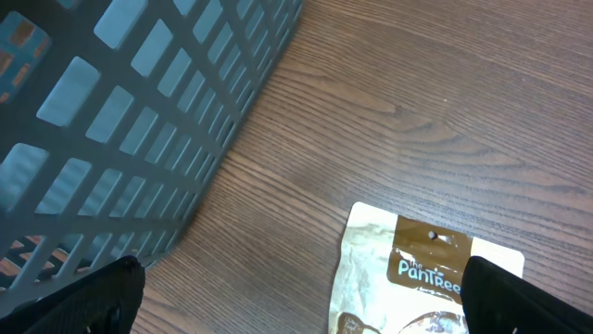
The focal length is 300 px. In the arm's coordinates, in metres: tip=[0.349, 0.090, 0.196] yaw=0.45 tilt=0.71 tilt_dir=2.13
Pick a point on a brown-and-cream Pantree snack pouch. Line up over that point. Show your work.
Brown-and-cream Pantree snack pouch: at (404, 256)
Going straight down, the gripper lands at: (316, 255)
Error right in the picture ≈ 0.078 m
Error up in the picture ≈ 0.000 m
Picture right, in the arm's axes = (cos(yaw), sin(yaw)) = (cos(0.45), sin(0.45)) = (0.900, 0.435)
Picture up, in the arm's axes = (-sin(yaw), cos(yaw)) = (-0.435, 0.900)
Move = error right × picture right + error up × picture up = 0.078 × (0.900, 0.435) + 0.000 × (-0.435, 0.900) = (0.070, 0.034) m
New position = tip + move = (0.349, 0.090) + (0.070, 0.034) = (0.419, 0.124) m
Distance to move = √(0.070² + 0.034²) = 0.078 m
Lined up already (within 0.02 m)? 0.078 ≥ 0.02, so no
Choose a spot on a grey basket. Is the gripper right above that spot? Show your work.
Grey basket: at (134, 75)
Going straight down, the gripper lands at: (316, 255)
Error right in the picture ≈ -0.078 m
Error up in the picture ≈ 0.085 m
Picture right, in the arm's axes = (cos(yaw), sin(yaw)) = (cos(0.45), sin(0.45)) = (0.900, 0.435)
Picture up, in the arm's axes = (-sin(yaw), cos(yaw)) = (-0.435, 0.900)
Move = error right × picture right + error up × picture up = -0.078 × (0.900, 0.435) + 0.085 × (-0.435, 0.900) = (-0.107, 0.043) m
New position = tip + move = (0.349, 0.090) + (-0.107, 0.043) = (0.242, 0.133) m
Distance to move = √((-0.107)² + 0.043²) = 0.115 m
Lined up (within 0.02 m)? 0.115 ≥ 0.02, so no
